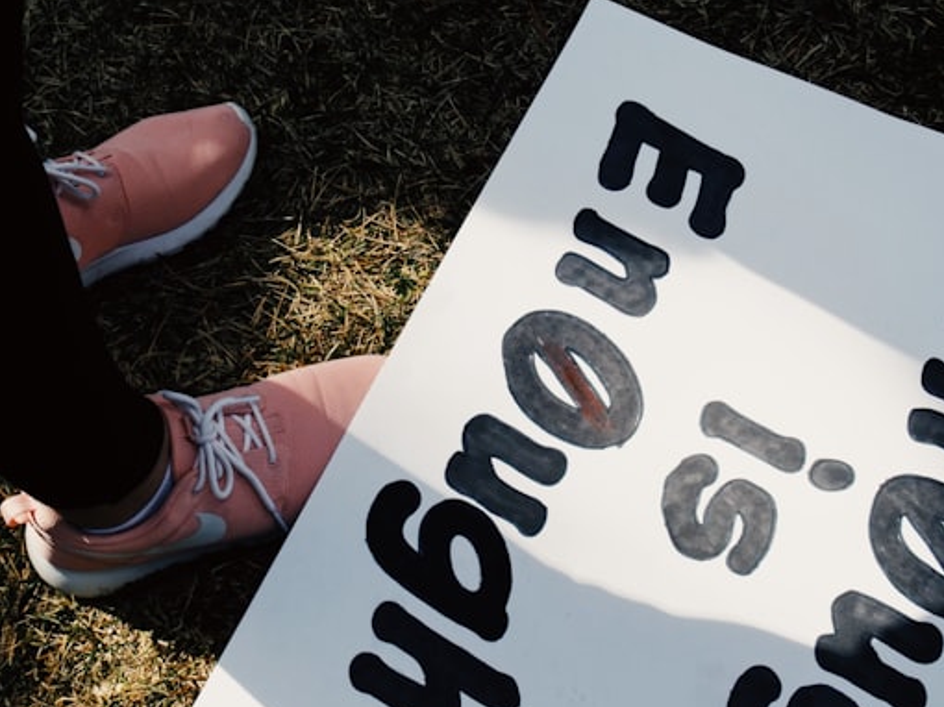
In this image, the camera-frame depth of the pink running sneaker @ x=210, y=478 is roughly 106 cm.
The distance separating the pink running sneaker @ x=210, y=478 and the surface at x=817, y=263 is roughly 45 cm.
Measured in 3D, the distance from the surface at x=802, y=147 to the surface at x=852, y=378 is 18 cm.
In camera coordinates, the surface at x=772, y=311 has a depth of 116 cm.
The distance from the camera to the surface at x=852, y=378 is 114 cm.
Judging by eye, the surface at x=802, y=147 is 121 cm from the camera.
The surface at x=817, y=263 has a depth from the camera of 117 cm.
